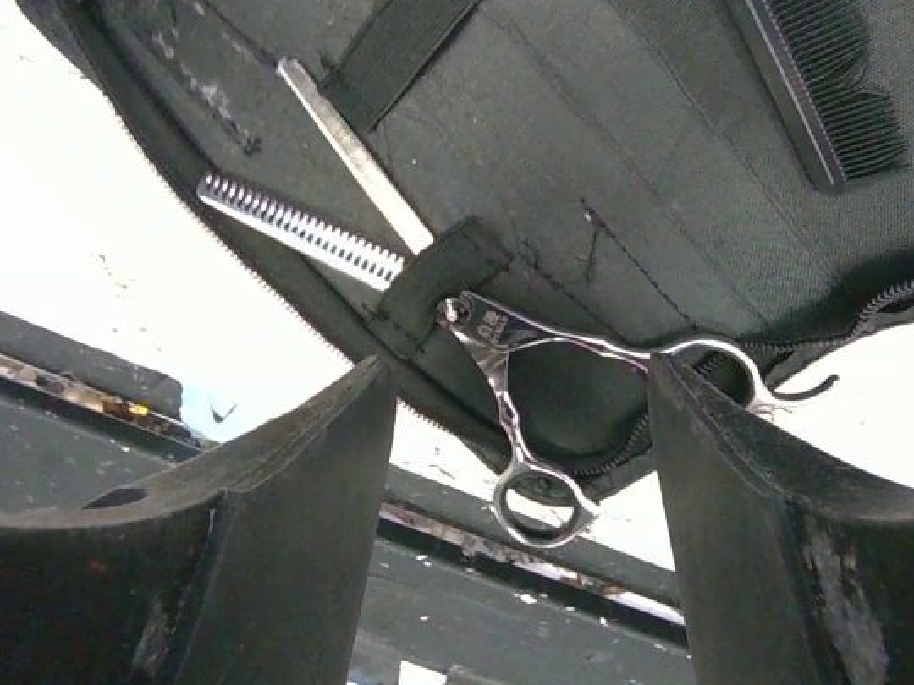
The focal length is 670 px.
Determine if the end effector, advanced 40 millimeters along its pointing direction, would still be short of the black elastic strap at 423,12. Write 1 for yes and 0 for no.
1
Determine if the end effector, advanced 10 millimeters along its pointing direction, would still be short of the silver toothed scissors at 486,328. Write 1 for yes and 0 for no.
1
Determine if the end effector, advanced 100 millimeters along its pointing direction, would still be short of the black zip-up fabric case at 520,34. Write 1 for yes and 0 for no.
0
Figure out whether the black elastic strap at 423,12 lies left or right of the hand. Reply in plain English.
Left, that's it.
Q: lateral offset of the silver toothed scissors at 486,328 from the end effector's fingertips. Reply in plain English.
From here, 10 millimeters to the left.
